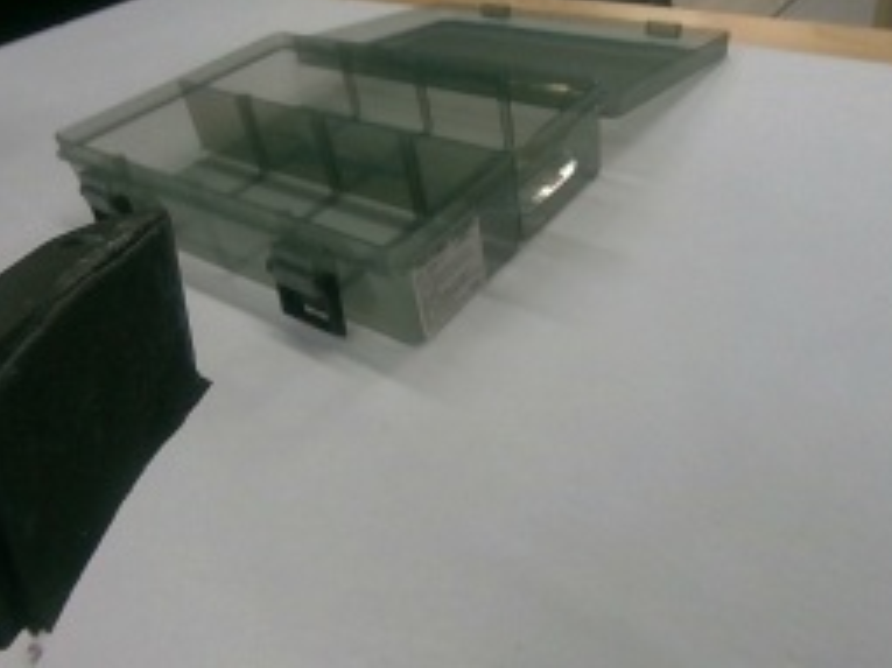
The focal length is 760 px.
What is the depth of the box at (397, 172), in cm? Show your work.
Actual span ≈ 22.2 cm
Endpoints: (60, 155), (587, 183)
Span in pixels = √((587 − 60)² + (183 − 155)²) = 528 px
Depth = focal length × actual span ÷ span in pixels = 760 × 22.2 ÷ 528 = 32.0 cm
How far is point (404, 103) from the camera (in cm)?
38.1
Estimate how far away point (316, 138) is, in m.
0.323
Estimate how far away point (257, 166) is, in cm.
36.1
